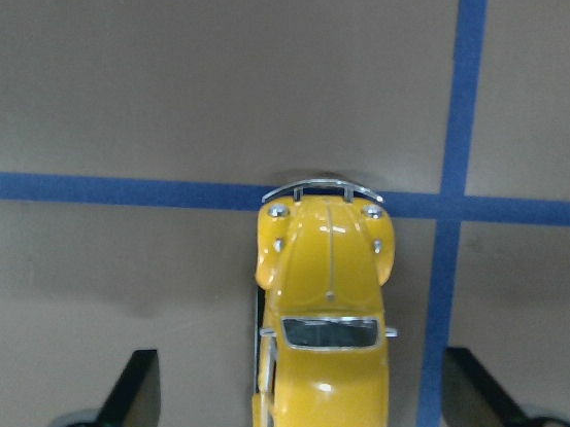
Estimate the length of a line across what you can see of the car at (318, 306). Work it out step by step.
True size ≈ 4.0 cm
Edges: (263, 305), (382, 309)
Size in pixels = √((382 − 263)² + (309 − 305)²) = 119 px
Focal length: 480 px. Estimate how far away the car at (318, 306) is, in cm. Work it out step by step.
Depth = focal length × true size ÷ size in pixels = 480 × 4.0 ÷ 119 = 16.1 cm
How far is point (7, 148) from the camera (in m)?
0.175
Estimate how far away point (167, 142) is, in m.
0.178
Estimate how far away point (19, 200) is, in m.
0.177
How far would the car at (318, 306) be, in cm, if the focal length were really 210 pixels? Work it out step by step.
Depth = focal length × true size ÷ size in pixels = 210 × 4.0 ÷ 119 = 7.1 cm
